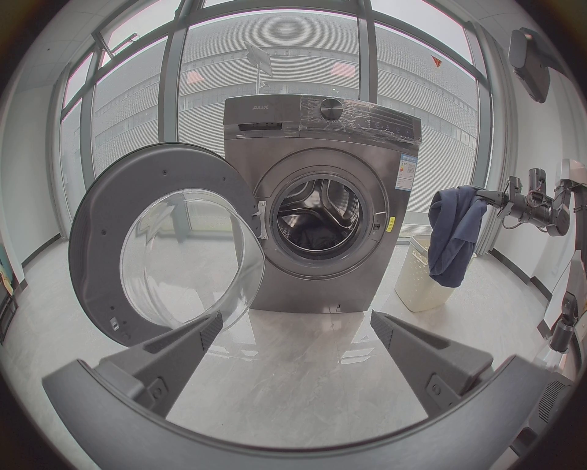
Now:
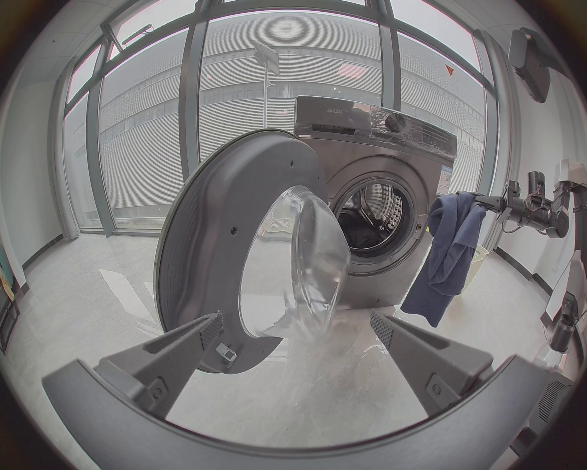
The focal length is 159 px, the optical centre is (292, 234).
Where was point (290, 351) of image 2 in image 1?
[235, 349]
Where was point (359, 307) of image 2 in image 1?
[321, 311]
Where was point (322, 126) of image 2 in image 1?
[249, 125]
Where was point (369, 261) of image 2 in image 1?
[324, 263]
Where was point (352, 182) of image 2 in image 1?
[288, 179]
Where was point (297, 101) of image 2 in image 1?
[225, 104]
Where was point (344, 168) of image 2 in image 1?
[276, 165]
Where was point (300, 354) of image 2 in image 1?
[248, 354]
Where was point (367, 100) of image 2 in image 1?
[342, 96]
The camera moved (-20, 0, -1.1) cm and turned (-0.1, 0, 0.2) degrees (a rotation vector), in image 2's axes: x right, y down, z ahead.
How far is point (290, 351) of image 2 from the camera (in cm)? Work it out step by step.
Match in image 1: (235, 349)
Lens distortion: too large to triangulate
Estimated depth ≈ 54.1 cm
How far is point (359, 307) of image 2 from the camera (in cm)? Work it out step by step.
Match in image 1: (321, 311)
Lens distortion: too large to triangulate
Estimated depth ≈ 70.6 cm
